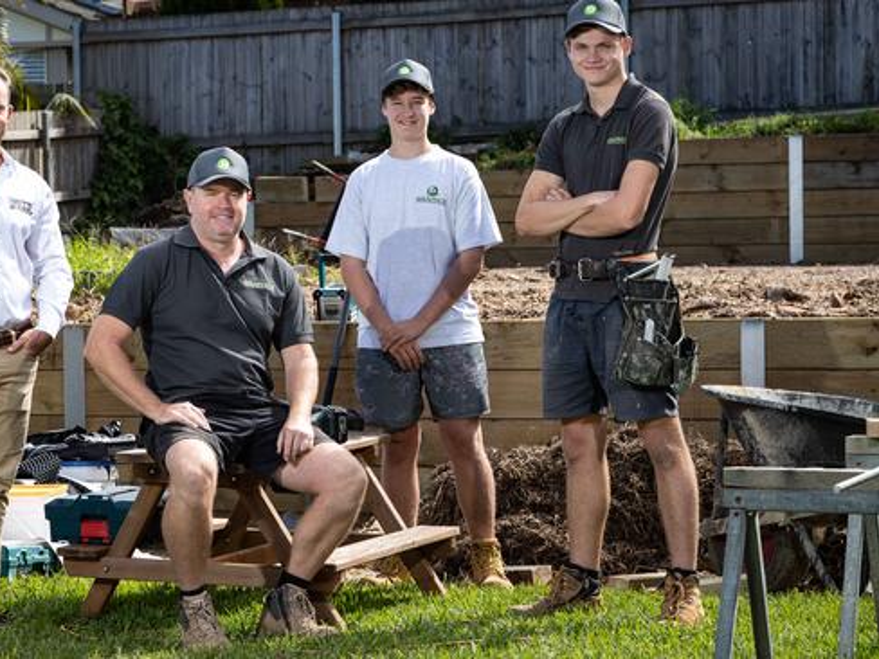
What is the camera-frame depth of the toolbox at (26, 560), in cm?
791.8
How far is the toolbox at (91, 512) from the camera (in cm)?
745.3
